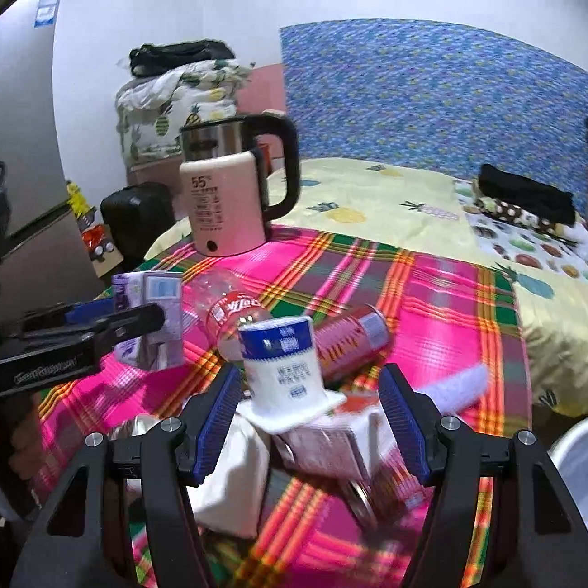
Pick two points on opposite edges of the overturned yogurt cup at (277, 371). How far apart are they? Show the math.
Physical size ≈ 6.6 cm
Edges: (258, 322), (299, 424)
Apparent size = √((299 − 258)² + (424 − 322)²) = 110 px
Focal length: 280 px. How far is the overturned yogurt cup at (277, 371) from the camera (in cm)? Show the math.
Depth = focal length × physical size / apparent size = 280 × 6.6 / 110 = 16.8 cm
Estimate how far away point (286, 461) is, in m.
0.166
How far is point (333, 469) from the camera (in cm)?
14.0
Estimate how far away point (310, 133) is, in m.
1.287
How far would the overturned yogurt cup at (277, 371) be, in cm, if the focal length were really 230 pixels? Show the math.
Depth = focal length × physical size / apparent size = 230 × 6.6 / 110 = 13.8 cm
